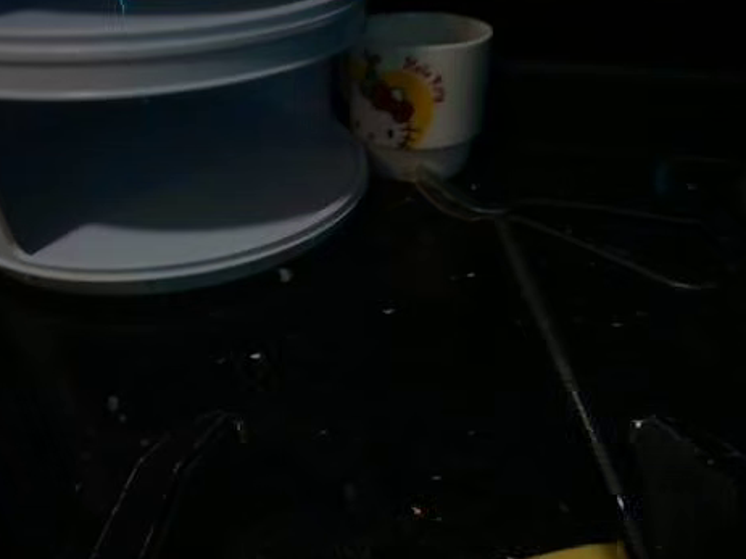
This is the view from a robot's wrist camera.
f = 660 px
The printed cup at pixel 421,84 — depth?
approximately 35.8 centimeters
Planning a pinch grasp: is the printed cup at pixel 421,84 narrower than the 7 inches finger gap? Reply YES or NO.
YES
